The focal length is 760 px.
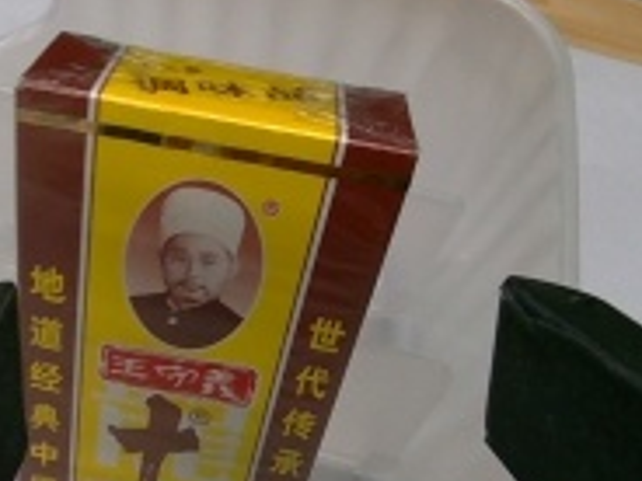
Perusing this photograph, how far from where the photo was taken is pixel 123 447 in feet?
0.473

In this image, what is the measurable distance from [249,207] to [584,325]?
50 millimetres

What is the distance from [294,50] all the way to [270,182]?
0.330 feet

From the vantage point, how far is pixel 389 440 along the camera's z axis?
19.5 centimetres

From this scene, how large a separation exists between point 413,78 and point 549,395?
5.26 inches

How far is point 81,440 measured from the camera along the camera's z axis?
0.470ft

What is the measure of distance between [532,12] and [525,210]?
4.8 cm

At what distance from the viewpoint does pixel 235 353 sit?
0.131 m

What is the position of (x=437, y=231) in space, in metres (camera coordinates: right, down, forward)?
(0.028, -0.002, 0.198)

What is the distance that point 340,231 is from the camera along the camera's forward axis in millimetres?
118

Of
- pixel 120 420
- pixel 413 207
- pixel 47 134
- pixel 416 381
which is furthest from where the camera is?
pixel 413 207

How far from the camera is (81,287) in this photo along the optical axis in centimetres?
12.3

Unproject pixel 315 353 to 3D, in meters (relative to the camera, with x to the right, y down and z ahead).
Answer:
(-0.001, 0.020, 0.132)

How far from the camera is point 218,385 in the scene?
13.5cm

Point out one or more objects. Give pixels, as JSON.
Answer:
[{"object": "clear plastic tray", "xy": [294, 1]}]

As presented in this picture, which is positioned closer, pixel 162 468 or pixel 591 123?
pixel 162 468

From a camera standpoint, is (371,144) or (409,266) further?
(409,266)

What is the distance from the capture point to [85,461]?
14.6 centimetres
